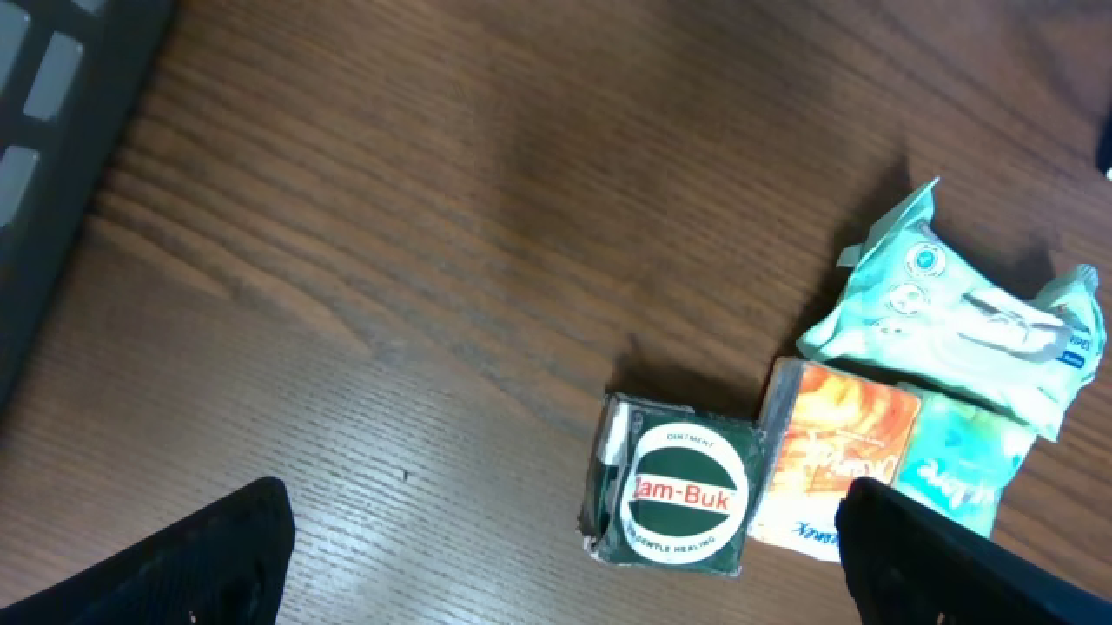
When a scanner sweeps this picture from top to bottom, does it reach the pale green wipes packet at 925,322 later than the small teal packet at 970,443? no
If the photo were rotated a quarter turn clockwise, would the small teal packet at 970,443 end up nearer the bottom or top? bottom
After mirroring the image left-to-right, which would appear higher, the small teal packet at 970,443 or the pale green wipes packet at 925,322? the pale green wipes packet
